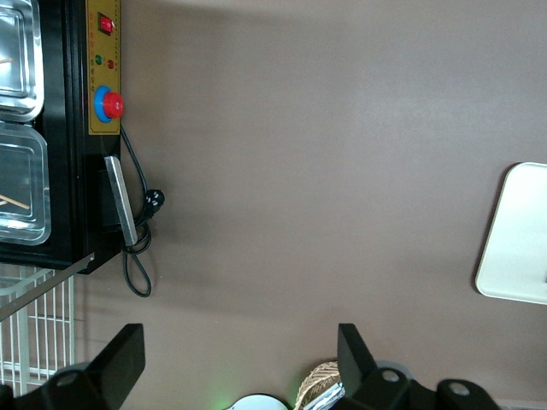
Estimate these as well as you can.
Question: Work out how far the spot at x=490, y=303 is from the camera's viewpoint. In m, please.
Answer: Roughly 0.627 metres

Question: I'd like to know the distance between the spot at x=266, y=143 and the spot at x=273, y=298. In m, please.
Answer: Roughly 0.302 metres

Question: From where this photo was taken, how far away is the spot at x=351, y=272? In m, please.
Answer: Roughly 0.633 metres

Question: Measure the spot at x=490, y=303 to the spot at x=206, y=243, straight line. In m, please.
Answer: Roughly 0.554 metres

Question: So how far away from us is the spot at x=206, y=243 in this picture? In m, please.
Answer: Roughly 0.641 metres

Question: How far back from the lens is the spot at x=273, y=298? In m, please.
Answer: Roughly 0.656 metres

Question: the depth at the spot at x=341, y=395? In m, please.
Answer: Roughly 0.612 metres

Question: Need depth of the spot at x=404, y=333 from the camera. In m, please.
Answer: Roughly 0.653 metres

